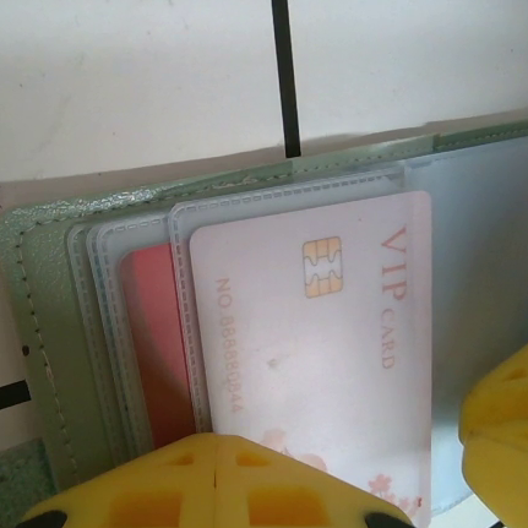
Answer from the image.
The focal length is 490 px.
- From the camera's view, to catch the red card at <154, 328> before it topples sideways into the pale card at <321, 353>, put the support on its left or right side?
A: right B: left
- A
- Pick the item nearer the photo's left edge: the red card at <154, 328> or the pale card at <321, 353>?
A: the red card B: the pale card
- A
